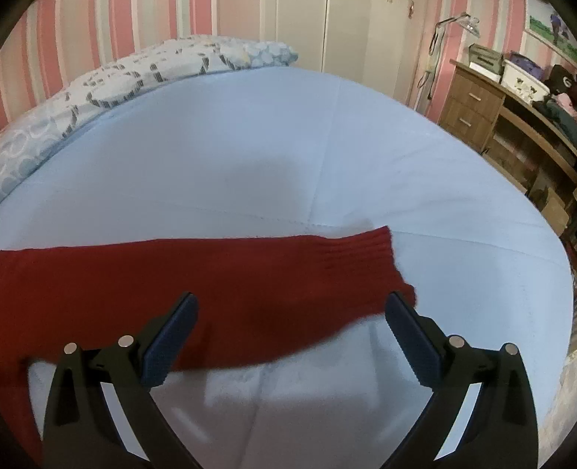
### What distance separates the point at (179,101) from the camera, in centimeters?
roughly 41.0 cm

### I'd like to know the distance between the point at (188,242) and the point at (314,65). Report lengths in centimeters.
roughly 128.5 cm

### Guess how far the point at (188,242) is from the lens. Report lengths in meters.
roughly 0.185 m

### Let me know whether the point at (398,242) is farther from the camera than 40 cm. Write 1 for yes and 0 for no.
0

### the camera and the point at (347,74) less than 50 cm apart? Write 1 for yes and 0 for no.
0

